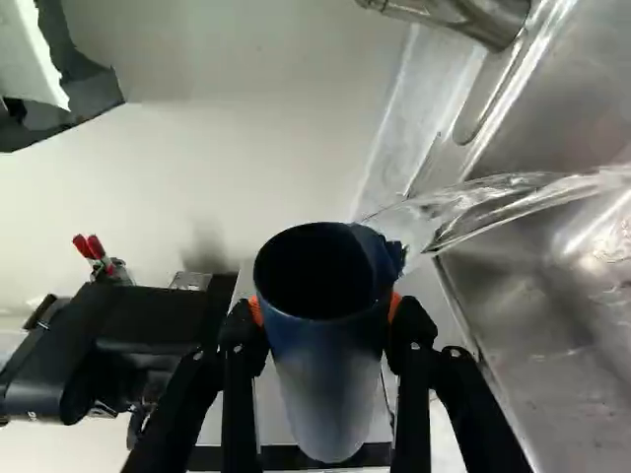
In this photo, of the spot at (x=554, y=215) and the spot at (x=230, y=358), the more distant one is the spot at (x=554, y=215).
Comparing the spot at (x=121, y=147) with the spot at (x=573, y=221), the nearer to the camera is the spot at (x=573, y=221).
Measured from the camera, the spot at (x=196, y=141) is 43.5 centimeters away.
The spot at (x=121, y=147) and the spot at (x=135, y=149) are 2.5 centimeters apart.
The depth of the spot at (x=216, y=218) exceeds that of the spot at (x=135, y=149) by 11.8 centimeters.
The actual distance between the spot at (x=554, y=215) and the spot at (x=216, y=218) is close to 63.7 centimeters.
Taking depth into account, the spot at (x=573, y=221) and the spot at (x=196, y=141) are 62.9 centimeters apart.
